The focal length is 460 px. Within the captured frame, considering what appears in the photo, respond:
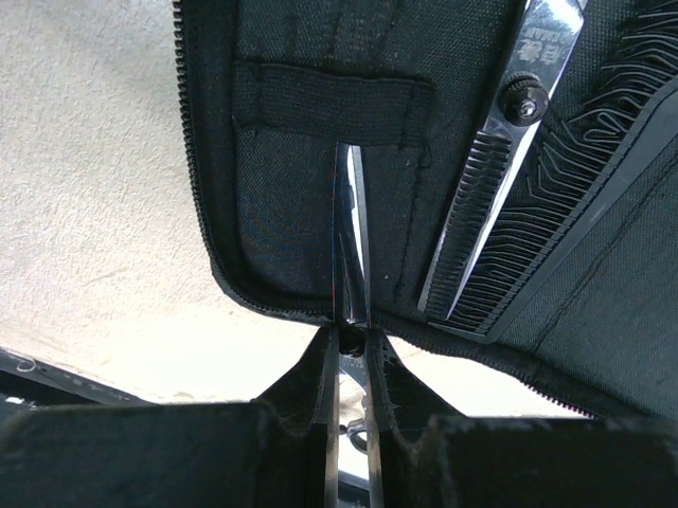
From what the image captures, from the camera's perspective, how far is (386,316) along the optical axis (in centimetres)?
14.5

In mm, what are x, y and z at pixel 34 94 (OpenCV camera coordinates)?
(-70, -37, 109)

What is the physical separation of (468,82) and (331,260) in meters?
0.060

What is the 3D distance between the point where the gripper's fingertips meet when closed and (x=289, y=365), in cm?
4.3

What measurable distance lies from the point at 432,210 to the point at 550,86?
0.039 metres

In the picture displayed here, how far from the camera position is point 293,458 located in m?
0.041

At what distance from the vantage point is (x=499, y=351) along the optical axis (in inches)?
5.86

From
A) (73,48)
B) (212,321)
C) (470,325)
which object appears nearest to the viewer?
(73,48)

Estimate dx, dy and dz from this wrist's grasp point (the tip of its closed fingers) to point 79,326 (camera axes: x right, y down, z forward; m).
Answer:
(-0.100, -0.002, 0.023)

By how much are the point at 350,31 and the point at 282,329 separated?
106 mm

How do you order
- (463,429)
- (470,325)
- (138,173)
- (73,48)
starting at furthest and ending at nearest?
(470,325) → (138,173) → (73,48) → (463,429)

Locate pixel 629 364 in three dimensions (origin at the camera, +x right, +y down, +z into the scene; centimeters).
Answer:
(9.0, 3.4, 13.6)

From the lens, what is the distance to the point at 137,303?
16.0 cm

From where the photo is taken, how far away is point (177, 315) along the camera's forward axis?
0.163 metres

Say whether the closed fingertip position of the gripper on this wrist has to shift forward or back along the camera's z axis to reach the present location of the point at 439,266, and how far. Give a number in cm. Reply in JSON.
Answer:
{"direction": "back", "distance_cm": 2.1}

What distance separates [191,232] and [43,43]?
0.056 meters

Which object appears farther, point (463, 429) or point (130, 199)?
point (130, 199)

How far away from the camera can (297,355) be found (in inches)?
6.88

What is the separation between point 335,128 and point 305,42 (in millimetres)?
19

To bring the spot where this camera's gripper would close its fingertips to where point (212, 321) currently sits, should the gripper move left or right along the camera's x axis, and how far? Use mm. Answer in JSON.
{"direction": "left", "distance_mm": 50}

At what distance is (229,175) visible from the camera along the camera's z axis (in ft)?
0.360

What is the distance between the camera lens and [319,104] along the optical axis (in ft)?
0.315

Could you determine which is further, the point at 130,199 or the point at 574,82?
the point at 130,199

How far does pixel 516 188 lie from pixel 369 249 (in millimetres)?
41

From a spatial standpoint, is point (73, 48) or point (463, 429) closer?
point (463, 429)

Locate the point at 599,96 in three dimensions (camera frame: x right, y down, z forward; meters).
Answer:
(0.052, -0.032, 0.090)

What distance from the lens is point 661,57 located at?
83 mm
